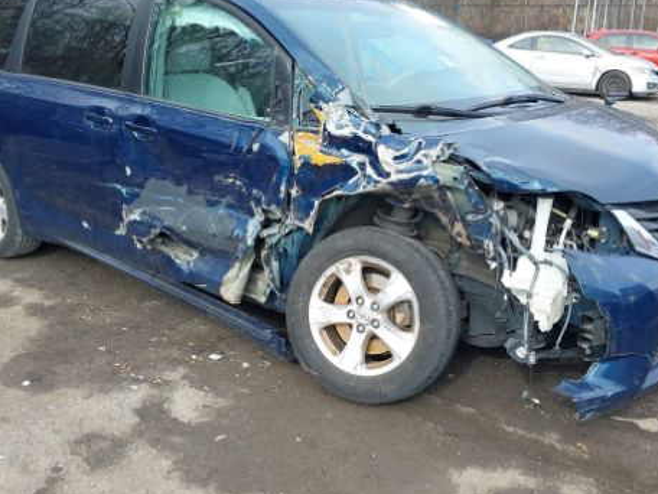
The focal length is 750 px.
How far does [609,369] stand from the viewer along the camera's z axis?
2899 mm

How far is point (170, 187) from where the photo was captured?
3.71 m

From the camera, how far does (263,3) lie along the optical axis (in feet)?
11.5

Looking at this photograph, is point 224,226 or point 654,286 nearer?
point 654,286

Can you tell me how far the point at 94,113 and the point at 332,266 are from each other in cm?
170

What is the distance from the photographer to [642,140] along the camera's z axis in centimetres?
341

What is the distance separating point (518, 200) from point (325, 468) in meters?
1.29

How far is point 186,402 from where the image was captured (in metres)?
3.37

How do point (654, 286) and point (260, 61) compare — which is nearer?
point (654, 286)

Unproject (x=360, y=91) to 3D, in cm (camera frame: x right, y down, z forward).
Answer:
(14, -70, 334)

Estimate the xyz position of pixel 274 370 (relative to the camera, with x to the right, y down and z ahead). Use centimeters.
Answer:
(-26, 60, 366)

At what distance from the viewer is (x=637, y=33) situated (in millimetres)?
19136

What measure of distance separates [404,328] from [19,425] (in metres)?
1.68

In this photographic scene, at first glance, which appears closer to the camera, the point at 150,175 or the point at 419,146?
the point at 419,146

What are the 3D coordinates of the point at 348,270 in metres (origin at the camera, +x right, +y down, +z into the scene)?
(0.08, 0.10, 3.21)

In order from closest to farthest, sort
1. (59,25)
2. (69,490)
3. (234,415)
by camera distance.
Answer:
1. (69,490)
2. (234,415)
3. (59,25)

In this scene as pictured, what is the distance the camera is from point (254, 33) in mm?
3466

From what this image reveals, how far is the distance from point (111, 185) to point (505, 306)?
7.16ft

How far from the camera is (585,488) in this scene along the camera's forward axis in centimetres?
282

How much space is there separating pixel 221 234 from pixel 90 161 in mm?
1053

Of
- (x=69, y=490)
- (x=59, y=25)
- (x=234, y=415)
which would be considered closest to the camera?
(x=69, y=490)

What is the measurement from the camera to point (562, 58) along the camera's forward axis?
53.5 feet

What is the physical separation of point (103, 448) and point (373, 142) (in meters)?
1.64
